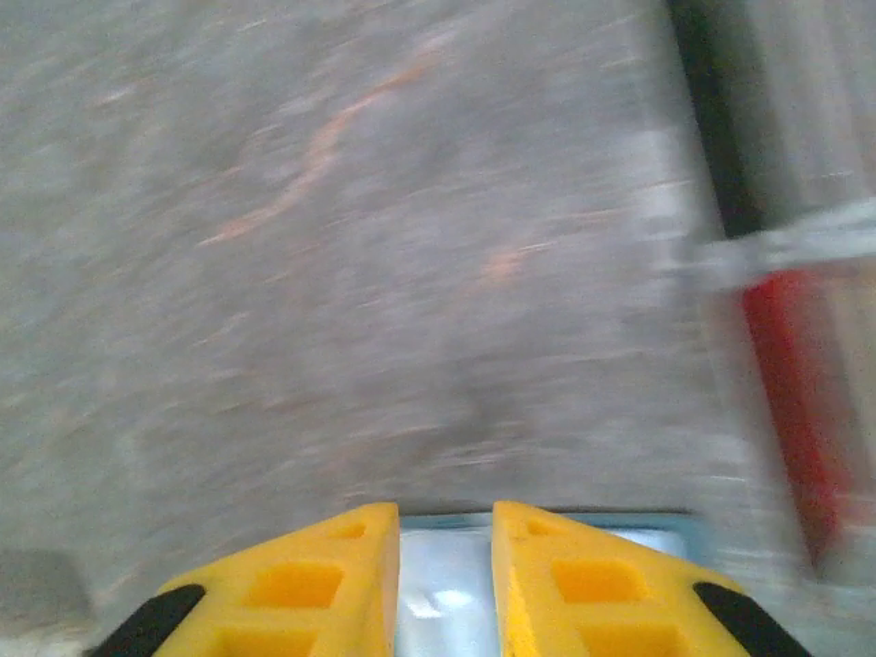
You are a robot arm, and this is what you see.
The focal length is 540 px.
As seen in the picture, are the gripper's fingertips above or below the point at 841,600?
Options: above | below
above
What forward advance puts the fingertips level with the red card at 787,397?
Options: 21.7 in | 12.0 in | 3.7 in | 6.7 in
3.7 in
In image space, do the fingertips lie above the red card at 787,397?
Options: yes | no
no
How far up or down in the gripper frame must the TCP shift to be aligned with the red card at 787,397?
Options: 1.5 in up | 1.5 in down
1.5 in down
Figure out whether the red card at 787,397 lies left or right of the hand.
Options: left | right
right
